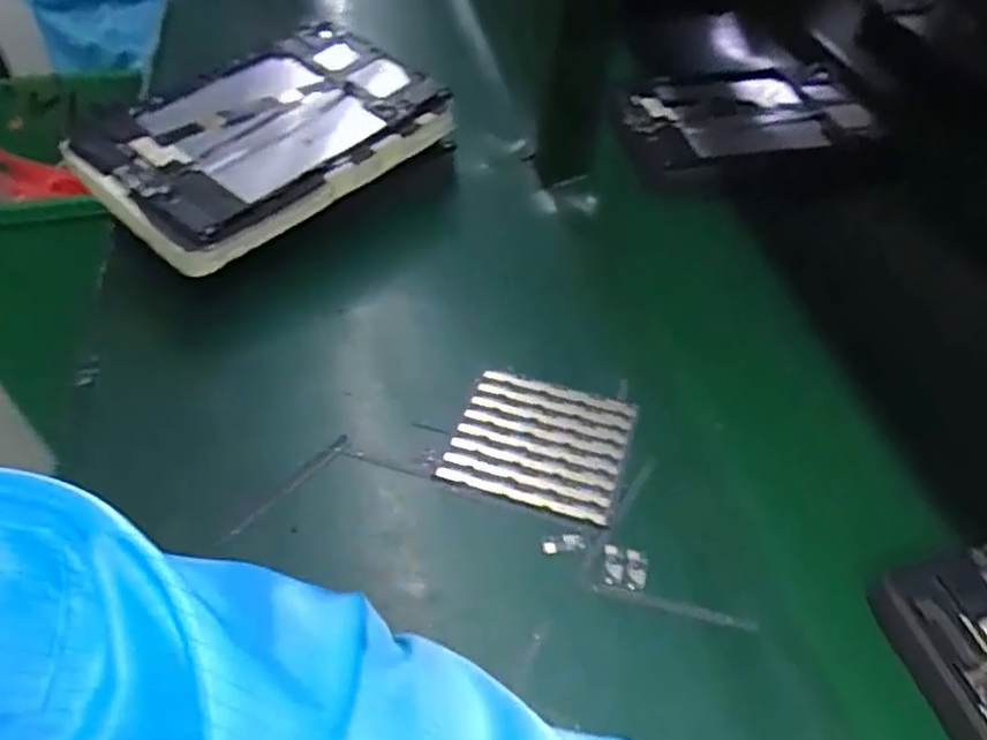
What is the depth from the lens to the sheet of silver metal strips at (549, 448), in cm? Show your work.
Edges: (460, 418), (623, 468)
Actual size across the line of sight ≈ 10.7 cm
Size in pixels = √((623 − 460)² + (468 − 418)²) = 170 px
Focal length ≈ 760 px
Distance = focal length × actual size / size in pixels = 760 × 10.7 / 170 = 47.8 cm
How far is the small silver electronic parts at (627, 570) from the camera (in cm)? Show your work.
Edges: (624, 547), (624, 590)
Actual size across the line of sight ≈ 2.3 cm
Size in pixels = 590 − 547 = 43 px
Distance = focal length × actual size / size in pixels = 760 × 2.3 / 43 = 40.7 cm
